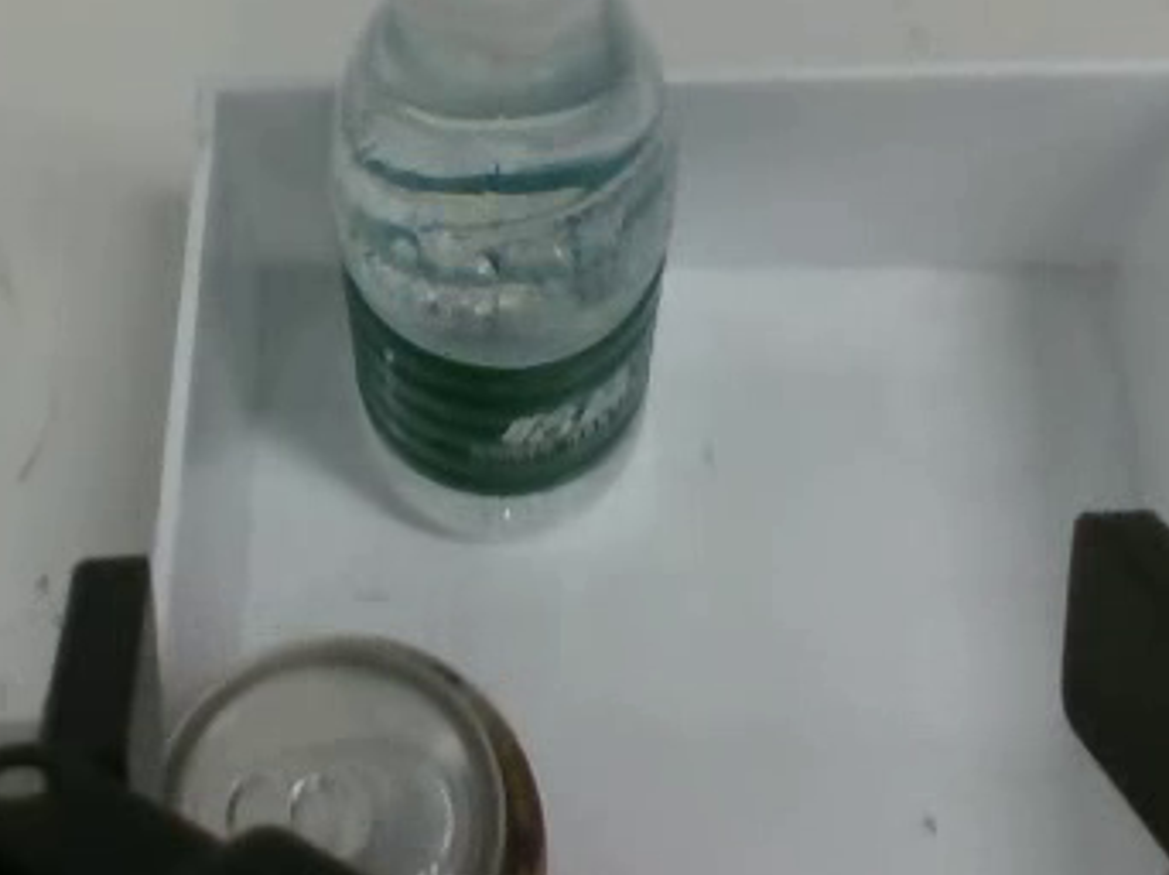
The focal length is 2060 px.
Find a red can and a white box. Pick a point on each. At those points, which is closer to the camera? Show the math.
Red can: at (353, 794), depth ≈ 30.4 cm
White box: at (828, 562), depth ≈ 43.1 cm
Comparison: 30.4 < 43.1
Closer to the camera: red can
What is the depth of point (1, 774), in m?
0.14
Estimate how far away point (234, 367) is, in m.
0.43
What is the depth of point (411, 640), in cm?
43.4
